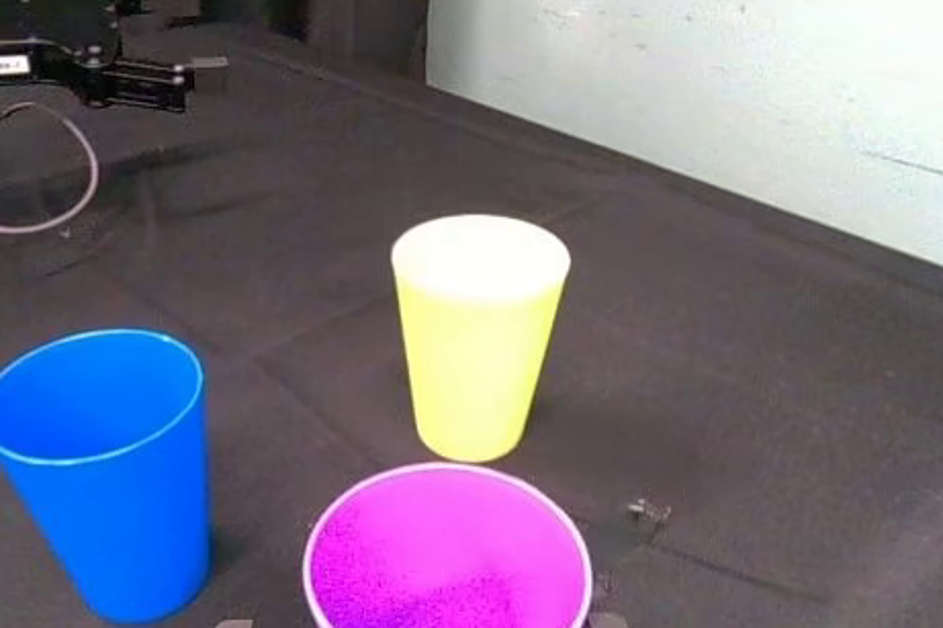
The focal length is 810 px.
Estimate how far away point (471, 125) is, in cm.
62.3
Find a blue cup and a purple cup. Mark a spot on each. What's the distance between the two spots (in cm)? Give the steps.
Blue cup: pixel (95, 420), depth ≈ 27.1 cm
Purple cup: pixel (444, 569), depth ≈ 22.1 cm
Offset in the image plane ≈ 11.9 cm
Depth offset = 27.1 - 22.1 = 5.0 cm
Straight-line distance = √(offset in the image plane² + depth offset²) = √(11.9² + 5.0²) = 12.9 cm
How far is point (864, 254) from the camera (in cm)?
44.8
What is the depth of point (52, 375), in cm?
25.6
